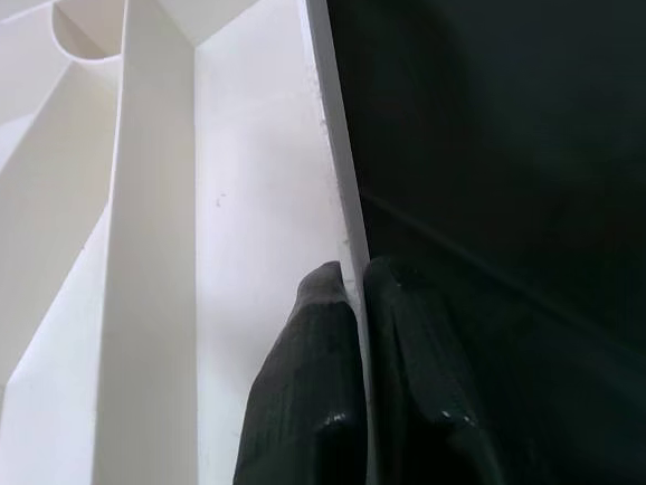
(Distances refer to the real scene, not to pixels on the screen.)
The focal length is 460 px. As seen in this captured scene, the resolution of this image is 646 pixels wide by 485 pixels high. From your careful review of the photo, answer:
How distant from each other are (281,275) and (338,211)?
0.058 m

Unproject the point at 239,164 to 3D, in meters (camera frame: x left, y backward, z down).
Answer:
(0.029, -0.161, -0.027)

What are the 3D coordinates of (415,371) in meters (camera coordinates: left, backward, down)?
(-0.012, -0.061, 0.017)

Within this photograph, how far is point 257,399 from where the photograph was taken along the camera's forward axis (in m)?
0.064

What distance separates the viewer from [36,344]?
0.563 feet

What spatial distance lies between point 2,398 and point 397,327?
168 millimetres

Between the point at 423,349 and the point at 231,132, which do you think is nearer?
the point at 423,349

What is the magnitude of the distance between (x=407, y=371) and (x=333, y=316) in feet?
0.047

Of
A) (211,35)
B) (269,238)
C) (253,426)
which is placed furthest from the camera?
(211,35)

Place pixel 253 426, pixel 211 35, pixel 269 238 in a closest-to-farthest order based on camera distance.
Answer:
1. pixel 253 426
2. pixel 269 238
3. pixel 211 35

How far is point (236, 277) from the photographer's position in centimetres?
15.1

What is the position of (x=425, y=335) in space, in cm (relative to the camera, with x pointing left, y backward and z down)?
(-1.5, -6.5, 1.3)

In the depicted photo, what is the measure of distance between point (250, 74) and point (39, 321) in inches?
5.01

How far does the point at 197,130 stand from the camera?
6.87 inches

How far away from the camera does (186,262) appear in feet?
0.502

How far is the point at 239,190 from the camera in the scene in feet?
0.516

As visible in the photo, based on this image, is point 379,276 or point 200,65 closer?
point 379,276

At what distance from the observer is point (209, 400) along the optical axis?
13.4 cm

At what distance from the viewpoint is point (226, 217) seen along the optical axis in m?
0.158

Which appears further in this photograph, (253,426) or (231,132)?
(231,132)

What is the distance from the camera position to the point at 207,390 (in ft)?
0.447

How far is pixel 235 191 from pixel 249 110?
0.035 metres
